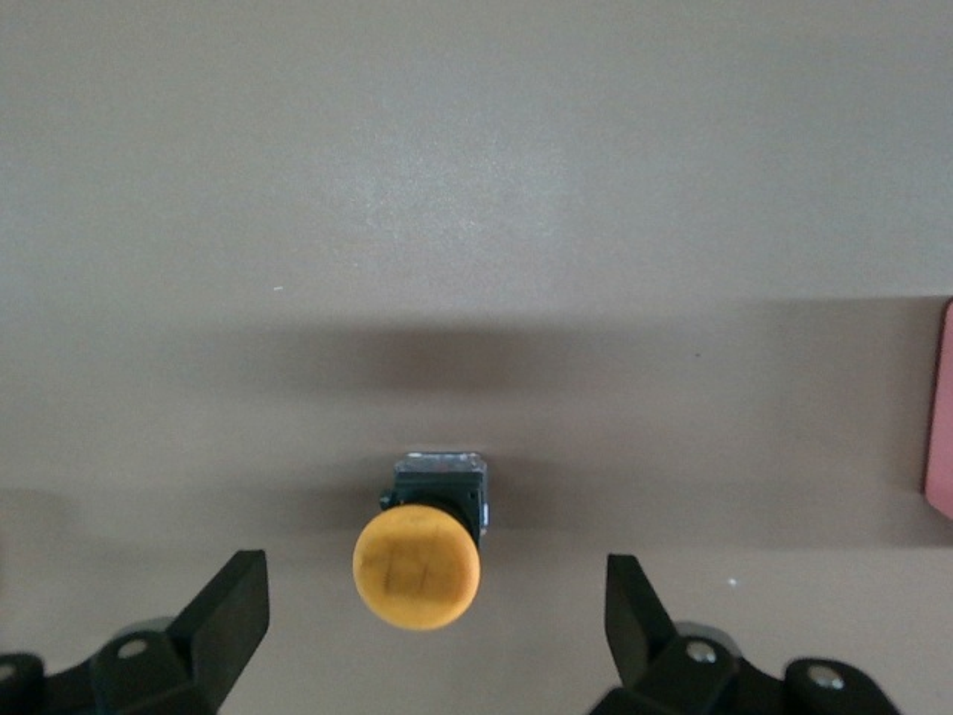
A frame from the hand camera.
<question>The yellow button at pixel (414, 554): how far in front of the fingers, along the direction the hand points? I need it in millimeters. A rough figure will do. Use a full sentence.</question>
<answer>Along the gripper's pointing direction, the yellow button at pixel (414, 554) lies ahead of the fingertips by 8 mm.</answer>
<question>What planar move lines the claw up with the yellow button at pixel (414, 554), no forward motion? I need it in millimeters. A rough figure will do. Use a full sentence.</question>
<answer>Aligning the claw with the yellow button at pixel (414, 554) in the end effector's frame takes 9 mm to the left and 0 mm up.</answer>
